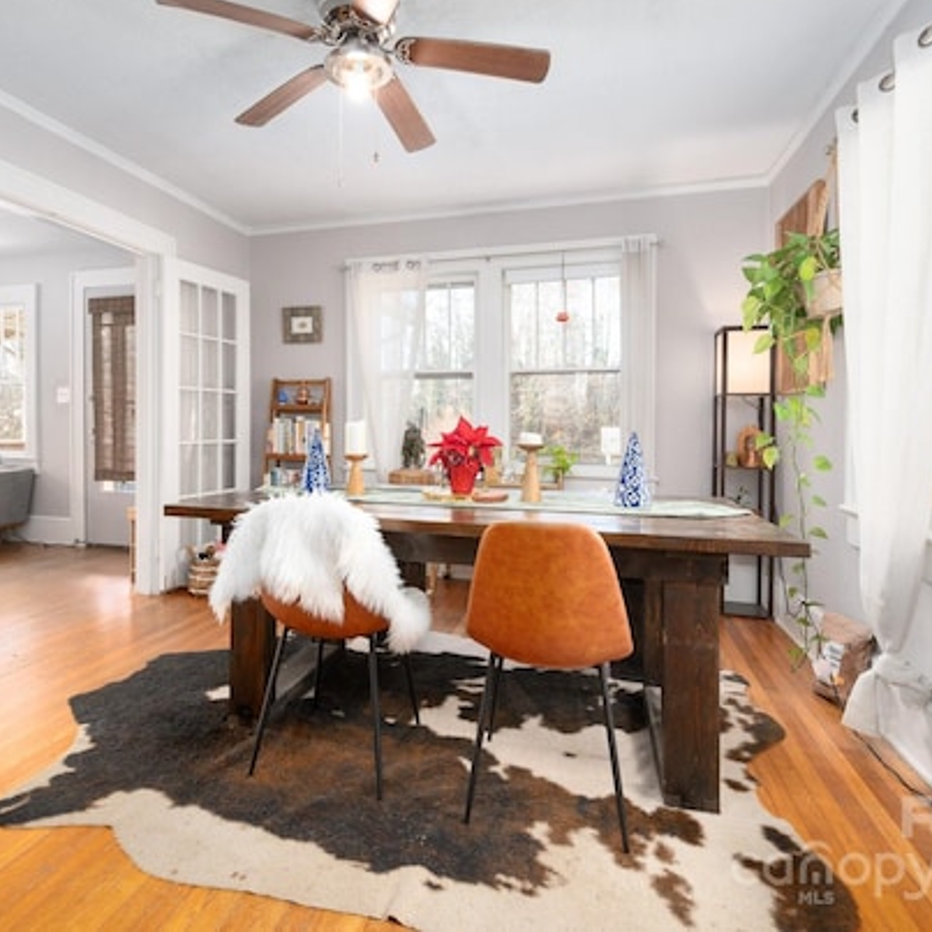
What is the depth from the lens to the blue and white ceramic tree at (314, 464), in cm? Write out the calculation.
Edge pixels: (314, 428), (317, 493)
True size parallel to the image plane ≈ 25.0 cm
Size in the image = √((317 − 314)² + (493 − 428)²) = 65 px
Focal length ≈ 630 px
Distance from the camera = focal length × true size / size in the image = 630 × 25.0 / 65 = 242.3 cm
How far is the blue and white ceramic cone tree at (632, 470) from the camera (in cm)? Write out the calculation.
Edge pixels: (633, 432), (633, 509)
True size parallel to the image plane ≈ 27.7 cm
Size in the image = 509 − 432 = 77 px
Distance from the camera = focal length × true size / size in the image = 630 × 27.7 / 77 = 226.6 cm
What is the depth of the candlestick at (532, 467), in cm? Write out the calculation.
Edge pixels: (530, 432), (530, 504)
True size parallel to the image plane ≈ 27.0 cm
Size in the image = 504 − 432 = 72 px
Distance from the camera = focal length × true size / size in the image = 630 × 27.0 / 72 = 236.2 cm
